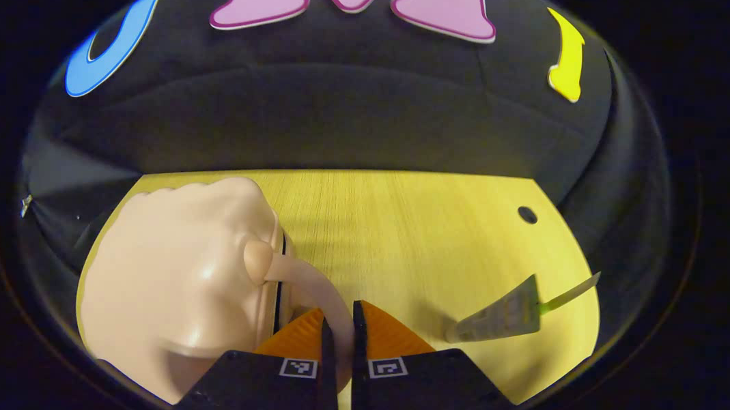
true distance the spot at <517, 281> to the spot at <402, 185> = 28.0 centimetres
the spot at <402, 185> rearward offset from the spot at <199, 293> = 30.6 centimetres
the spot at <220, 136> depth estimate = 29.3 centimetres
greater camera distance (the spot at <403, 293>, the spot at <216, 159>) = the spot at <216, 159>
